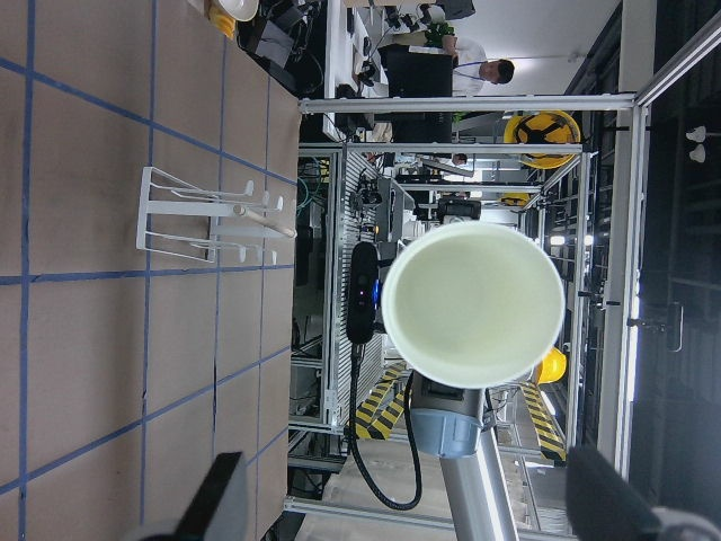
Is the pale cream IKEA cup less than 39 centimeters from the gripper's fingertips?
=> yes
